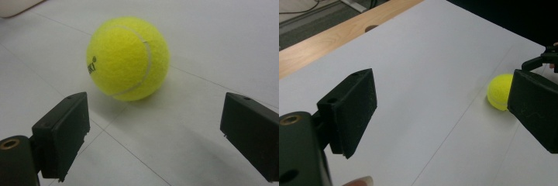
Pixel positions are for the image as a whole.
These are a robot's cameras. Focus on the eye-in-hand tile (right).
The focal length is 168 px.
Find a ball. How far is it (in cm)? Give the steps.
Pixel: (499, 92)
Opposite edges: (495, 108), (501, 74)
Apparent size = √((501 - 495)² + (108 - 74)²) = 35 px
True size ≈ 6.0 cm
Distance from the camera = focal length × true size / apparent size = 168 × 6.0 / 35 = 28.8 cm
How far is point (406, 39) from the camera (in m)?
0.412
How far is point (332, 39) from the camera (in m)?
0.412
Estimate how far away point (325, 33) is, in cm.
42.4
